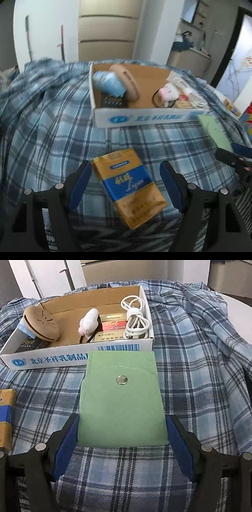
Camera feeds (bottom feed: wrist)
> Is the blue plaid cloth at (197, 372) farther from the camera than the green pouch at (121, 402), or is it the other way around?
The blue plaid cloth.
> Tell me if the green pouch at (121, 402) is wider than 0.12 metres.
No.
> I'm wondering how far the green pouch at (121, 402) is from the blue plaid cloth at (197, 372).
Around 0.114 metres, point to point.
